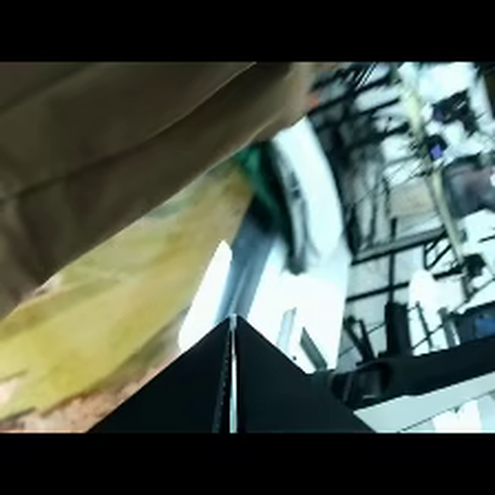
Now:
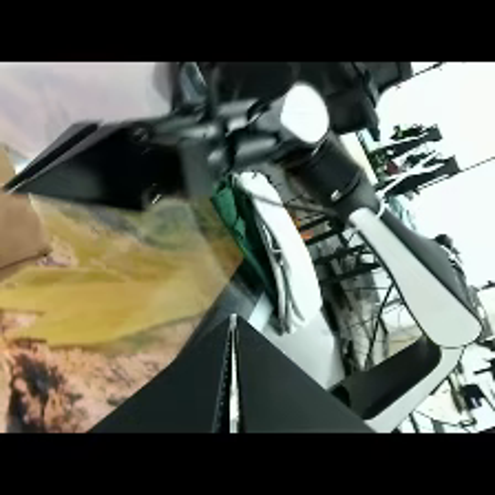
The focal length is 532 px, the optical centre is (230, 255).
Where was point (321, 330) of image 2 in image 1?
[337, 250]
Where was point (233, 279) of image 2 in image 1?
[245, 225]
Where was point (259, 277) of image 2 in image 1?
[273, 214]
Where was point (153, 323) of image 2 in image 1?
[160, 323]
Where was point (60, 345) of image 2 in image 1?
[54, 405]
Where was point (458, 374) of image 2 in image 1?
[463, 243]
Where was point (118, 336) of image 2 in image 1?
[120, 360]
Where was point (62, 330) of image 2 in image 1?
[53, 383]
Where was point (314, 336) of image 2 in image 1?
[331, 261]
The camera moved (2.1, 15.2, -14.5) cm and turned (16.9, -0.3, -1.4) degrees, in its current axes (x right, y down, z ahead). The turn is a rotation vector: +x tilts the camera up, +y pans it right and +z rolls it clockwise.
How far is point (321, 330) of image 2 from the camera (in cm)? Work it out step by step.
Same point in image 1: (337, 250)
Lens distortion: small
Without the rotation = (337, 250) rotated by (-16.9, 0.3, 1.4) degrees = (343, 414)
Disparity in y = 414 - 330 = 84 px
Pixels from centre = 414 - 255 = 159 px
Depth = (focal length · move down - pixels from centre · move ahead) / disparity = (532 · 15.2 - 159 · (-14.5)) / 84 = (8086.4 - (-2305.5)) / 84 = 10391.9 / 84 = 123.7 cm
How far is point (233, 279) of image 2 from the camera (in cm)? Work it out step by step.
Same point in image 1: (245, 225)
Lens distortion: small
Without the rotation = (245, 225) rotated by (-16.9, 0.3, 1.4) degrees = (247, 385)
Disparity in y = 385 - 279 = 106 px
Pixels from centre = 385 - 255 = 130 px
Depth = (focal length · move down - pixels from centre · move ahead) / disparity = (532 · 15.2 - 130 · (-14.5)) / 106 = (8086.4 - (-1885)) / 106 = 9971.4 / 106 = 94.1 cm
